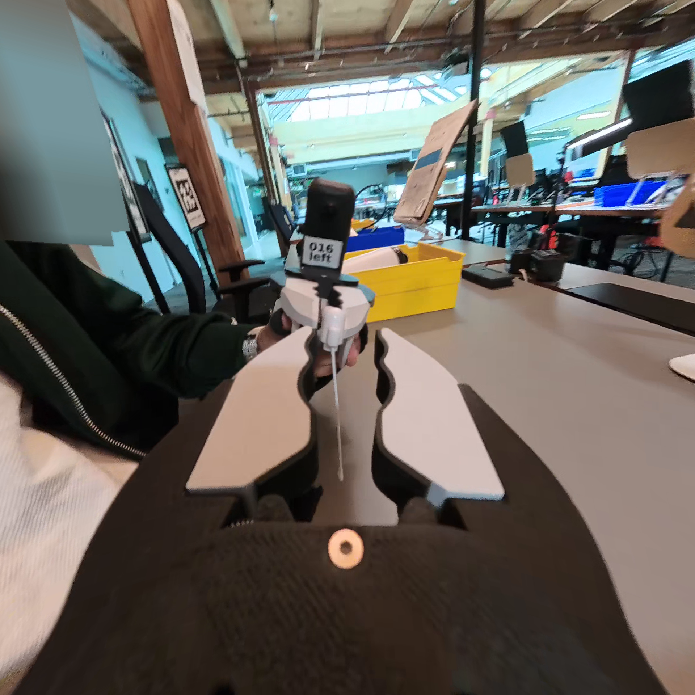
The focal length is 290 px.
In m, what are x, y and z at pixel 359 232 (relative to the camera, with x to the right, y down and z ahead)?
(0.045, -0.423, 1.074)

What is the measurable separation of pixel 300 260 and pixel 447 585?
0.973ft

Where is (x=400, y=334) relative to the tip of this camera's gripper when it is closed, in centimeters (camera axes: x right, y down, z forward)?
(9.0, -1.5, 34.6)

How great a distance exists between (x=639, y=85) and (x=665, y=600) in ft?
7.072

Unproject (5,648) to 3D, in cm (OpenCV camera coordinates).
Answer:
(-18.7, 16.5, 16.0)

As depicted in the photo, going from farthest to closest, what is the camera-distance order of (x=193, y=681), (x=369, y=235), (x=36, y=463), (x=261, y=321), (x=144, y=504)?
1. (x=261, y=321)
2. (x=369, y=235)
3. (x=36, y=463)
4. (x=144, y=504)
5. (x=193, y=681)

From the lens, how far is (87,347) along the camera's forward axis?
290 mm

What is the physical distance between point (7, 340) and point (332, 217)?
0.908ft

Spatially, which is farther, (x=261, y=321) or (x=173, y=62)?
(x=173, y=62)

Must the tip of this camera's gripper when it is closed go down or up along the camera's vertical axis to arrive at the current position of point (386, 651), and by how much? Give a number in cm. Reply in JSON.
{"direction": "down", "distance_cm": 4.9}

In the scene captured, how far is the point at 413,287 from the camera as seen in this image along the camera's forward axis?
52.7 centimetres

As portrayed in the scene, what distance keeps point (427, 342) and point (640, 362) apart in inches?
9.79

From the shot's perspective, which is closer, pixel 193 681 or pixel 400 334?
pixel 193 681

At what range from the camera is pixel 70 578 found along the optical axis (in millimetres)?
197

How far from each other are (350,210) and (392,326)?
0.283 meters

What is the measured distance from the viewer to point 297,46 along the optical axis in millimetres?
4766

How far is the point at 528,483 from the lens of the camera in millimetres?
66

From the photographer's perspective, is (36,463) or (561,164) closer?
(36,463)

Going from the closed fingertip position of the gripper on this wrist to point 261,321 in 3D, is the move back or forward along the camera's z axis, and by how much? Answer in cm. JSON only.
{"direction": "forward", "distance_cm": 105.0}

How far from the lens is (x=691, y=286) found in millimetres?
2285

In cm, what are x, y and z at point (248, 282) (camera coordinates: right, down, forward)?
(-36.5, -23.7, 107.1)

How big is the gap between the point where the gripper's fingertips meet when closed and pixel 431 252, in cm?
56.4

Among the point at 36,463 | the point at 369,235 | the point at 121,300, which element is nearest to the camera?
the point at 36,463

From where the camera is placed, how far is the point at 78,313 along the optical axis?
327 mm

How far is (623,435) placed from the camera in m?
0.255

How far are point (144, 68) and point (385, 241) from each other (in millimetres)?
5916

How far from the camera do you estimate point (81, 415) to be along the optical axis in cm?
25.5
